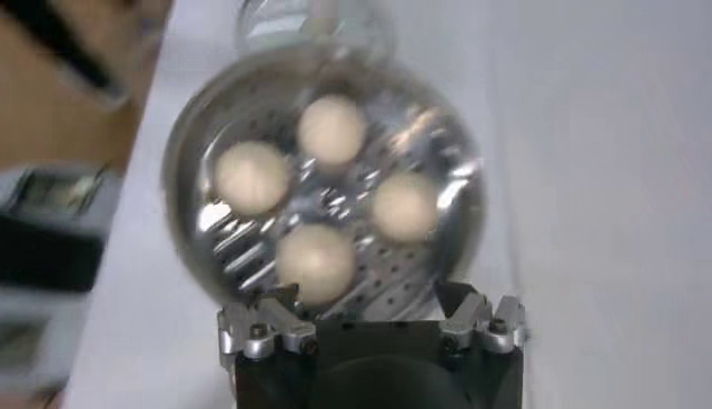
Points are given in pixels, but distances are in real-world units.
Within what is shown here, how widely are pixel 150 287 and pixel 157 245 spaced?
58 mm

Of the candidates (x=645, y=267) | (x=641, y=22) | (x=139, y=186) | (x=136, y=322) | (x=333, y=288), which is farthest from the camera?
(x=641, y=22)

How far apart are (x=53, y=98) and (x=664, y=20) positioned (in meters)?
1.897

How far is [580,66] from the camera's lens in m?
0.773

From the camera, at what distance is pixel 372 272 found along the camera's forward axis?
389mm

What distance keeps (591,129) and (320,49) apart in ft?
1.954

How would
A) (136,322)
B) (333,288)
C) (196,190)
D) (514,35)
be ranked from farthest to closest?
(514,35), (136,322), (196,190), (333,288)

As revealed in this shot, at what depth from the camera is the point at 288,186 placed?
397 mm

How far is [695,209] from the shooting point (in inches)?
27.03

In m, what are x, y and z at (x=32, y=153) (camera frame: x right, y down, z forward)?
(-1.114, -0.196, 1.241)

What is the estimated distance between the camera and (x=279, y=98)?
0.430 metres

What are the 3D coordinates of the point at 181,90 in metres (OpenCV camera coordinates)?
(-0.288, -0.196, 0.593)

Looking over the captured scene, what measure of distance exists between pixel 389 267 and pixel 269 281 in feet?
0.413

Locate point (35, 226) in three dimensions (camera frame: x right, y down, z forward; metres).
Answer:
(-0.734, 0.034, 0.823)

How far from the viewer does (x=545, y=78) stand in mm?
742

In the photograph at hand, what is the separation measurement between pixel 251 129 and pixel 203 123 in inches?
2.51

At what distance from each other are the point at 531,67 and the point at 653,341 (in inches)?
21.31

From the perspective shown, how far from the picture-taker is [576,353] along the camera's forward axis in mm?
537

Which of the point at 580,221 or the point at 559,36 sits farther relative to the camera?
the point at 559,36

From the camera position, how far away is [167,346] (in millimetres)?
460

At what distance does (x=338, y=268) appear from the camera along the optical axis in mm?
328

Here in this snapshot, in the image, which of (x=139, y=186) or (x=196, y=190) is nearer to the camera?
(x=196, y=190)

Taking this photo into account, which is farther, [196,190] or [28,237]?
[28,237]
